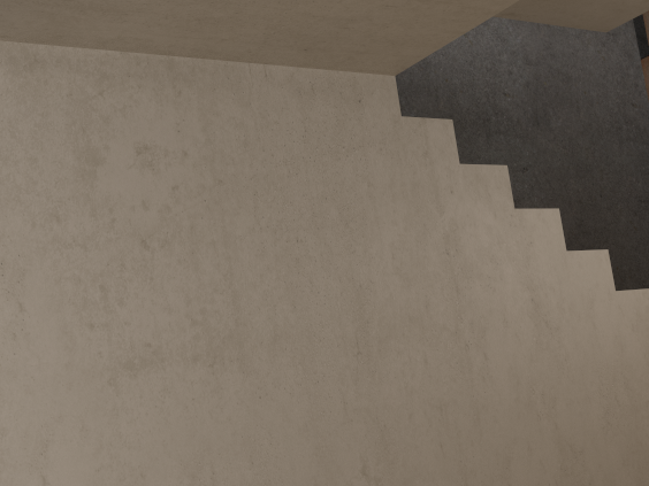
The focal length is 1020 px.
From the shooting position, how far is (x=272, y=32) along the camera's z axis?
10.8ft

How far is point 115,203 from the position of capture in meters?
3.16

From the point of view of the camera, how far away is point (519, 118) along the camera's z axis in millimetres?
5337

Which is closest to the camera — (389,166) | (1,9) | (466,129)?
(1,9)

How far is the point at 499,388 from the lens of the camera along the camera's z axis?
3808mm

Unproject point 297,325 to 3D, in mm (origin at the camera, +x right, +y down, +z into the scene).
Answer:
(-90, 277, 3402)

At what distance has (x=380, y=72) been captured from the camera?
3821 mm

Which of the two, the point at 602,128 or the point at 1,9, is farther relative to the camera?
the point at 602,128

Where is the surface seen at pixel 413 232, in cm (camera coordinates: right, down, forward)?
(33, -4, 376)

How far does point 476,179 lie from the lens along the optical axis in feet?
13.1

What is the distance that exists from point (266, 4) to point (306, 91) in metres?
0.60

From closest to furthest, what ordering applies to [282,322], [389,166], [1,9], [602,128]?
[1,9] → [282,322] → [389,166] → [602,128]

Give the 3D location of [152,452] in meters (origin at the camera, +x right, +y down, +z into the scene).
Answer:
(-0.51, 0.62, 3.04)

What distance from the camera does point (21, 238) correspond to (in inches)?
117

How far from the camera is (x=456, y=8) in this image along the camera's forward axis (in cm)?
331

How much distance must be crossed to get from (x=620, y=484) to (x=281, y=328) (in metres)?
1.64

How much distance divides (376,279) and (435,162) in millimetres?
567

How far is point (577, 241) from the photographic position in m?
5.37

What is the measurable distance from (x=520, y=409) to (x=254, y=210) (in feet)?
4.26

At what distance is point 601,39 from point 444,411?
3.05 meters

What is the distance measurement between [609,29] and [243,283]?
2261 mm

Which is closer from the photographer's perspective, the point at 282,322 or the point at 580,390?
the point at 282,322
